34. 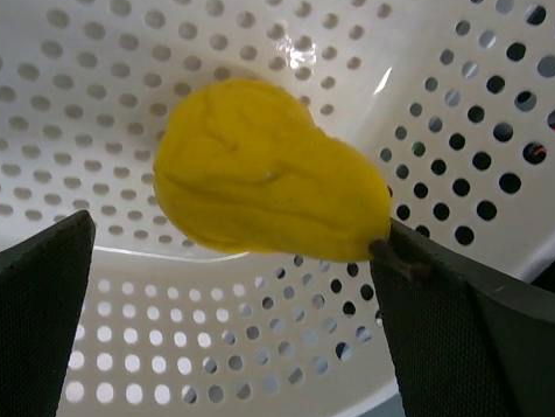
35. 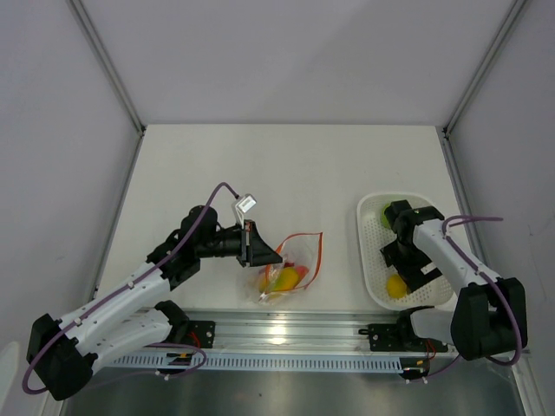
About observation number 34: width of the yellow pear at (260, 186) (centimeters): 7
